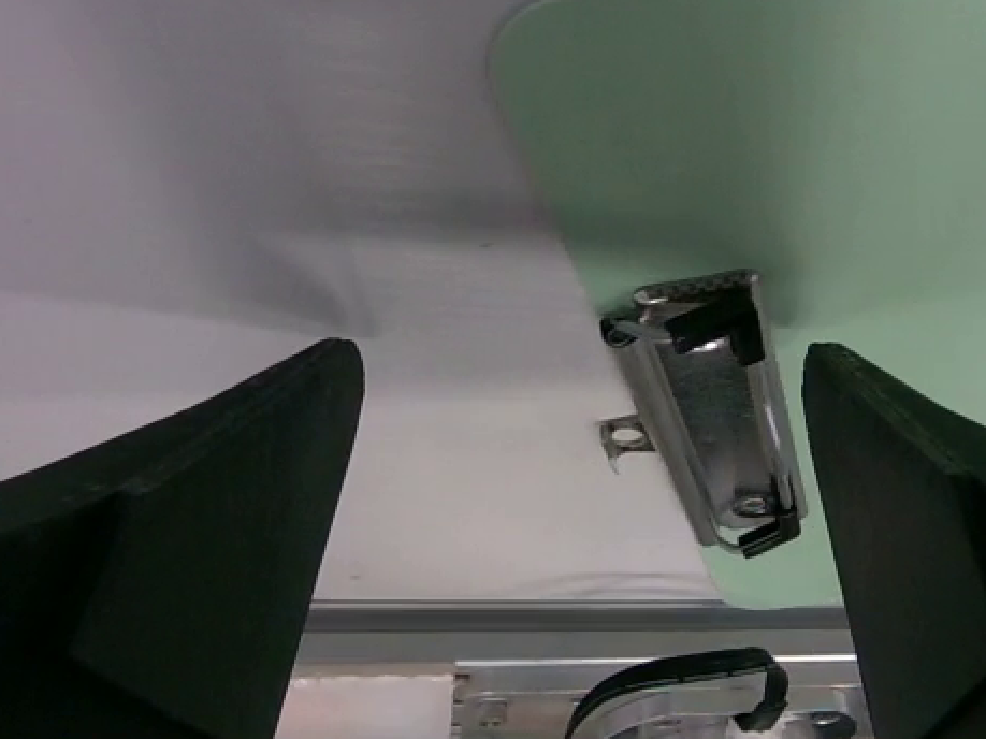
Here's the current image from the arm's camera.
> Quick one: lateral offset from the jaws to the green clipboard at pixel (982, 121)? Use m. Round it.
For the green clipboard at pixel (982, 121): 0.06 metres right.
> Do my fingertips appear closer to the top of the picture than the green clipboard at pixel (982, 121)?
No.
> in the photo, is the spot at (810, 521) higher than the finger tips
No.
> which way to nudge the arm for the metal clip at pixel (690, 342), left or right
Right for the metal clip at pixel (690, 342).
